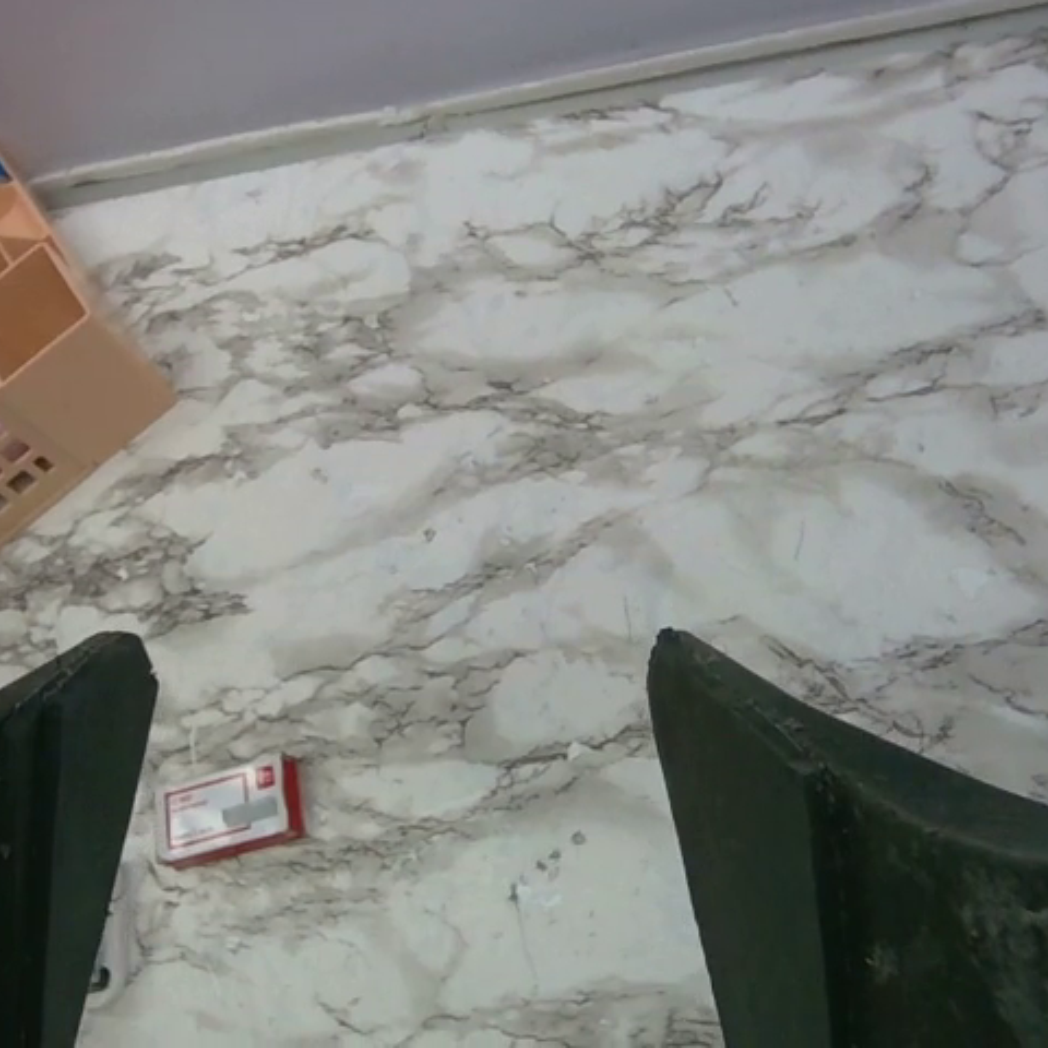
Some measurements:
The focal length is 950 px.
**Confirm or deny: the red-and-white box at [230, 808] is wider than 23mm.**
Yes.

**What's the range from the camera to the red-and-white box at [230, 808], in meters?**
Around 0.439m.

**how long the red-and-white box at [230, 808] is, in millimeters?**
Around 70mm.

